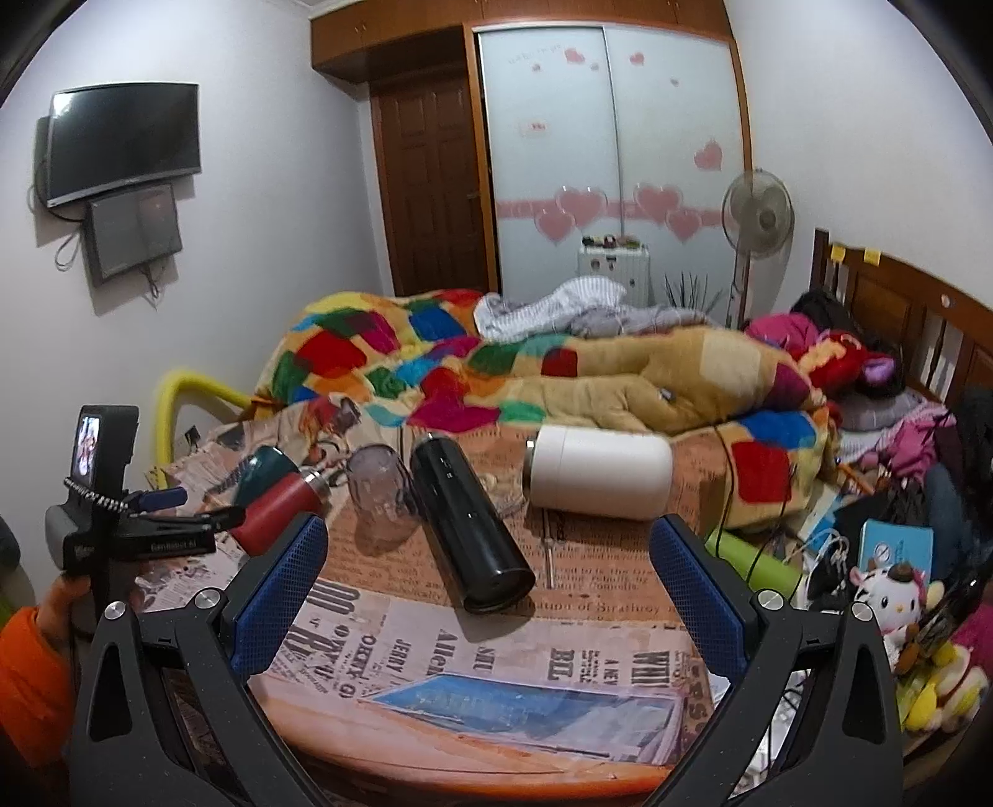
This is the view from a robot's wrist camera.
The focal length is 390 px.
narrower than 0.04 m, the white tumbler?
No.
Could you estimate how far the red bottle is from the camera?
0.385 m.
Order the white tumbler and the colourful quilt at 411,360 by distance to the camera: which is closest?
The white tumbler.
